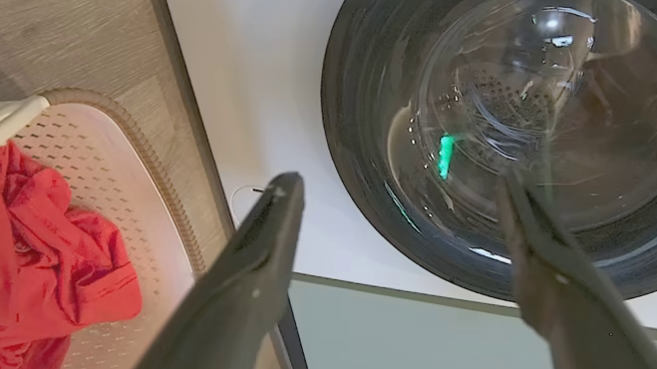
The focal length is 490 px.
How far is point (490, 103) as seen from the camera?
1.728ft

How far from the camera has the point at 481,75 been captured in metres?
0.510

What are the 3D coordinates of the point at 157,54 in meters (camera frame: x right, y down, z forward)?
(-0.214, -0.165, 0.640)

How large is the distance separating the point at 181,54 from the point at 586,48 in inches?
20.00

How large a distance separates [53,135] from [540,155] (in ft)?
1.581

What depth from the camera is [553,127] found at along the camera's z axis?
1.680 ft

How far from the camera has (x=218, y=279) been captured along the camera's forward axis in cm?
8.6

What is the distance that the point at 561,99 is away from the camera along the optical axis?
19.30 inches

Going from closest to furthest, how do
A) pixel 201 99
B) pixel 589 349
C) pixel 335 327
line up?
pixel 589 349 < pixel 201 99 < pixel 335 327

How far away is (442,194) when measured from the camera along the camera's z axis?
585mm

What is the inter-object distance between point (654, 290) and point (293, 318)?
1.954 feet

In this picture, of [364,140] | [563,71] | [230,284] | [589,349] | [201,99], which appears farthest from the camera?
[201,99]

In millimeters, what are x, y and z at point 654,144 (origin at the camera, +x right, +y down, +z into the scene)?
(345, -39, 469)

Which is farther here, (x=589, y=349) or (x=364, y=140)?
(x=364, y=140)

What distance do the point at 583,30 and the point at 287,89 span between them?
34.4cm

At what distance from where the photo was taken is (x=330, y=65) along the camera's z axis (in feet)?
1.699

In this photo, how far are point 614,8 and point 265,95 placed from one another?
408mm

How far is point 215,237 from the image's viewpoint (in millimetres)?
816

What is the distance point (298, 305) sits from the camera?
34.91 inches

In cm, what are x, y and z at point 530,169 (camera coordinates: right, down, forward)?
(23.7, -1.6, 54.9)

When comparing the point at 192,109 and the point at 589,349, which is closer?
the point at 589,349

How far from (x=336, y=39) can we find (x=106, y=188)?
0.841 ft

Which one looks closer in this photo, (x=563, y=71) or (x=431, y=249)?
(x=563, y=71)
